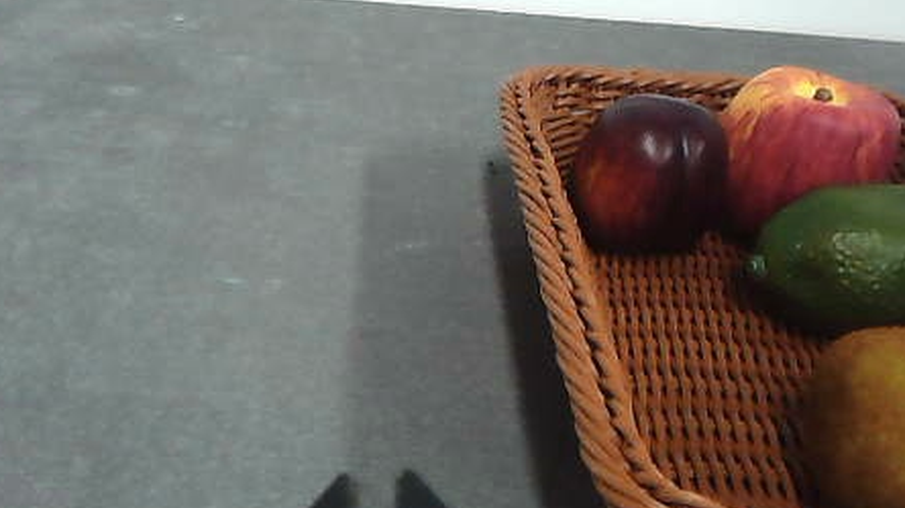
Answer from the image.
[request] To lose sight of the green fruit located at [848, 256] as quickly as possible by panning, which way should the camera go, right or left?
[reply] left
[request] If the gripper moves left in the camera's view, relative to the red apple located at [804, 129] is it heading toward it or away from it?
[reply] away from it
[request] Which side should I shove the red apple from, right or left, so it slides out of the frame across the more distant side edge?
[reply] right
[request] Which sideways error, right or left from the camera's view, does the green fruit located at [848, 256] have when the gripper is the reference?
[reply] right
